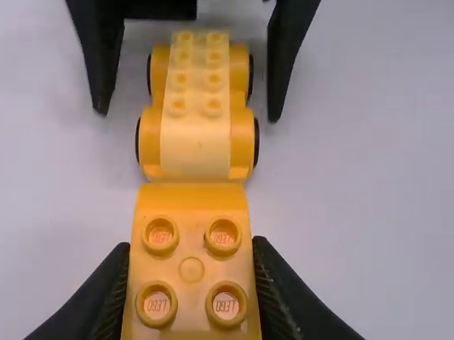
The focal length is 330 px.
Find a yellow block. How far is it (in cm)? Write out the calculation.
Location: (192, 278)
Endpoints: (130, 261), (252, 261)
Size in the image = 252 - 130 = 122 px
Physical size ~ 3.0 cm
Distance = focal length * physical size / size in the image = 330 * 3.0 / 122 = 8.1 cm
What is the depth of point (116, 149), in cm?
18.8
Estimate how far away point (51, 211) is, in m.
0.17
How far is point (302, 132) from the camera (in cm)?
19.0
